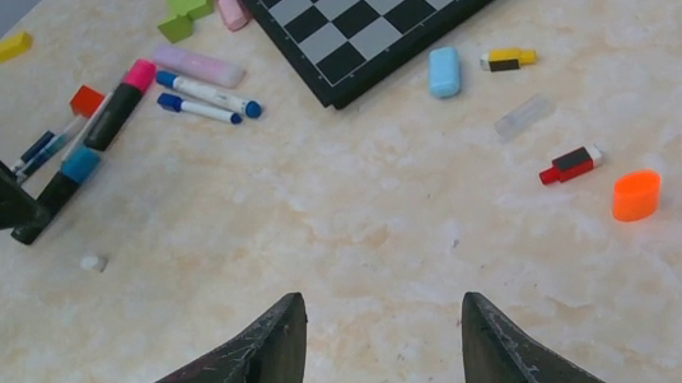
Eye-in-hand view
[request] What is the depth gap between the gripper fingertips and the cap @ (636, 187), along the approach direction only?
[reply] Estimated 14.1cm.
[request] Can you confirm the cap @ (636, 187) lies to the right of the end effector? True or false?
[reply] true
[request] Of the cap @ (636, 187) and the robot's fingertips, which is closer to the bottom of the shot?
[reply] The robot's fingertips are nearer the bottom of the shot than the cap @ (636, 187).
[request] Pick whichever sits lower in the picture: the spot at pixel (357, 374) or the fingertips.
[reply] In the picture, the spot at pixel (357, 374) appears lower than the fingertips.
